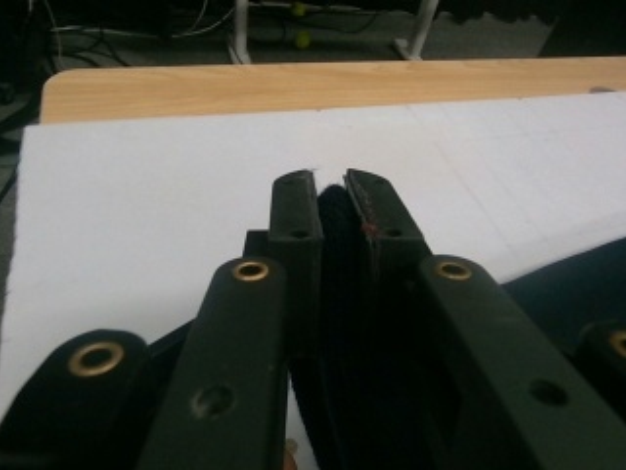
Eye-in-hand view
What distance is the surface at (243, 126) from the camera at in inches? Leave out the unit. 11.9
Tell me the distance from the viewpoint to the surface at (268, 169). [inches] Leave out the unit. 11.0
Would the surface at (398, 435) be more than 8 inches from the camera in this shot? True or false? false
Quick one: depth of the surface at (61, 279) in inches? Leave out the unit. 8.1
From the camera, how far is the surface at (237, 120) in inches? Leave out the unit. 12.0
